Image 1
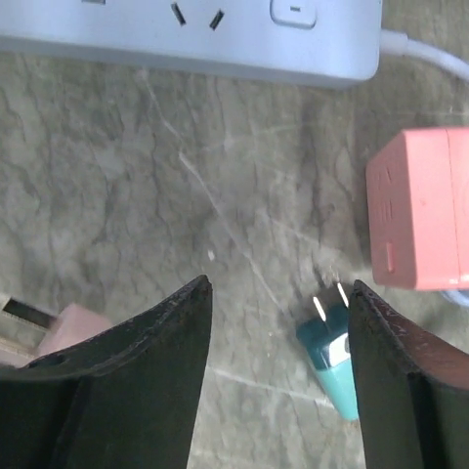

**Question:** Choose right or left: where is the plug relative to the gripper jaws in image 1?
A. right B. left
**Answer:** A. right

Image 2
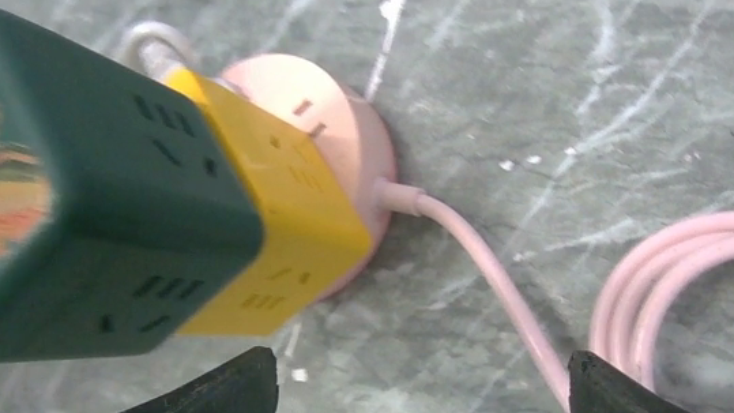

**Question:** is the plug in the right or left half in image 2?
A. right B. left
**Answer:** B. left

